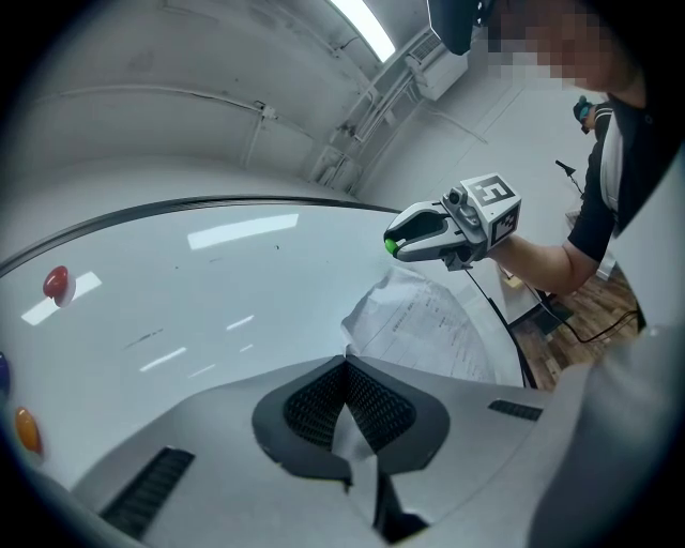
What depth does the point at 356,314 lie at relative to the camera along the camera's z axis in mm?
165

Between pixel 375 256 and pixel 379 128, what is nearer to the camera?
pixel 375 256

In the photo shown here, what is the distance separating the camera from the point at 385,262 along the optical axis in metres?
0.268

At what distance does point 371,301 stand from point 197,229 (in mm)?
202

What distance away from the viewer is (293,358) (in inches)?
4.38

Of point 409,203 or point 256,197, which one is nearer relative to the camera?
point 256,197

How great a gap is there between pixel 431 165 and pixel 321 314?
2.582 m

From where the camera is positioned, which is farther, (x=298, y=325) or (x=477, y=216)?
(x=477, y=216)

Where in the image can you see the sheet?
(428, 326)

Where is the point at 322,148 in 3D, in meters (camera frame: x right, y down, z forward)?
(-0.234, -1.418, 1.520)

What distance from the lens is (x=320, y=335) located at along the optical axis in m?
0.140

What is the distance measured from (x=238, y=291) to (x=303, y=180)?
79.65 inches

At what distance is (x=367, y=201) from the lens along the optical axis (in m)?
2.490

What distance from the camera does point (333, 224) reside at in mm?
256

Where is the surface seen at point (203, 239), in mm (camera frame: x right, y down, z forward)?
(-131, -34, 122)

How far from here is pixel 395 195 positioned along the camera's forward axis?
221.0 centimetres

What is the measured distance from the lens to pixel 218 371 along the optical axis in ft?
0.257

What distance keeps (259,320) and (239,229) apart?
0.103 m
